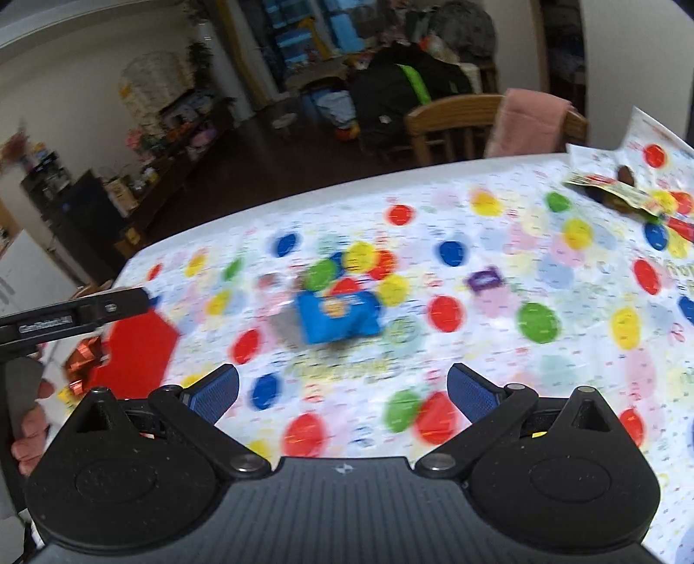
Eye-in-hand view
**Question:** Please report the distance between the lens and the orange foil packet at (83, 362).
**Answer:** Maybe 30.5 centimetres.

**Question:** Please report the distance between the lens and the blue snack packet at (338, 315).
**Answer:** Maybe 31.4 centimetres.

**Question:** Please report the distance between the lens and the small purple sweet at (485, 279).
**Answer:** Maybe 33.0 centimetres.

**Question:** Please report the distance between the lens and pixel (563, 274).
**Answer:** Maybe 29.8 centimetres.

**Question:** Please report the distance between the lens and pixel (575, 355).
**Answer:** Maybe 23.8 centimetres.

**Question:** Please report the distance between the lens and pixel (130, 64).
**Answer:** Maybe 224.4 centimetres.

